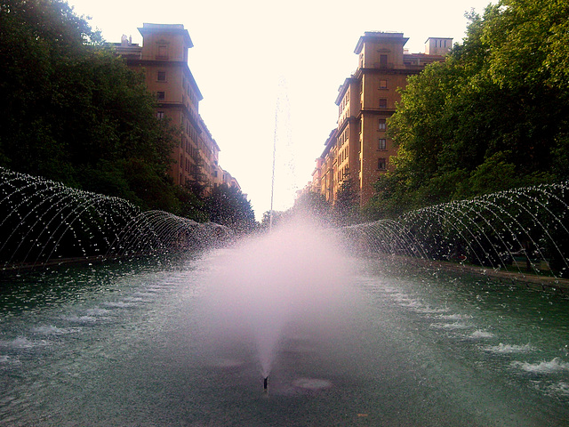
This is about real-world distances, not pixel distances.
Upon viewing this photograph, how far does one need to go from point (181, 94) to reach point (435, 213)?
52006 mm

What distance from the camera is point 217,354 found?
23.4 ft

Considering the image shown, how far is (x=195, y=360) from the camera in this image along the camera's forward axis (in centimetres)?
676

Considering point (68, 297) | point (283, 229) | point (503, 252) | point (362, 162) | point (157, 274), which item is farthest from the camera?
point (362, 162)

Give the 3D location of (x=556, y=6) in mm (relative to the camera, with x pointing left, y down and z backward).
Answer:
(-10692, -8137, -21078)

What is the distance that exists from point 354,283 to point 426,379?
1120cm

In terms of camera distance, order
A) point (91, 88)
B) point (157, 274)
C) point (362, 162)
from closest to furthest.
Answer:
point (157, 274), point (91, 88), point (362, 162)

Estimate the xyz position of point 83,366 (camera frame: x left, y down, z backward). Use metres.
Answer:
(2.41, 1.84, -6.41)

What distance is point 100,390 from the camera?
17.9 ft

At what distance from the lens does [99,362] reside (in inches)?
261

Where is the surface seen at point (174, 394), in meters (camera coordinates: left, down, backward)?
(1.10, 1.81, -5.35)

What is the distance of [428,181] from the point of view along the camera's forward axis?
1444 inches

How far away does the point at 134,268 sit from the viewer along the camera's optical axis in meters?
22.3

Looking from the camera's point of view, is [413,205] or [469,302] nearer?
[469,302]

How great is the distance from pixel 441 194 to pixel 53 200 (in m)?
20.9

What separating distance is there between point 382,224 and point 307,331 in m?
32.8

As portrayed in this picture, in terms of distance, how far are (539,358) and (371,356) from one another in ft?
7.67

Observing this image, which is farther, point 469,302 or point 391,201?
point 391,201

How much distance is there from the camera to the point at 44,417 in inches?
186

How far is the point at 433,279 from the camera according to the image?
63.3 ft

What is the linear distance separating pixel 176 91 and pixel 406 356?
69.4 meters

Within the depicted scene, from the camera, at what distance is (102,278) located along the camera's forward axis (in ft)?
56.6

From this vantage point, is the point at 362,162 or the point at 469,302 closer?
the point at 469,302
